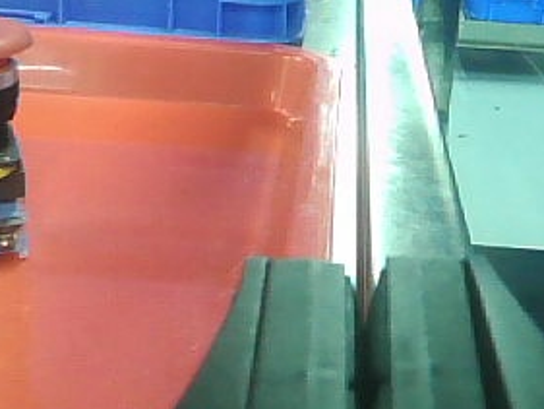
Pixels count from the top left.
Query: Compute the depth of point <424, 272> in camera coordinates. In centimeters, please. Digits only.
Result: 11
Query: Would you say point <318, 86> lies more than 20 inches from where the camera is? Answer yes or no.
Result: No.
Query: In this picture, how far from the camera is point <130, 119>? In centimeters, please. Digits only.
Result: 45
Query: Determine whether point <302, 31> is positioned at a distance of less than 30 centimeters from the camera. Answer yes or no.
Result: No.
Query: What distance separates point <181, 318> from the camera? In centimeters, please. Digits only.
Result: 30
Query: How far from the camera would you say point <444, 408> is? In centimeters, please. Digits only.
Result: 9
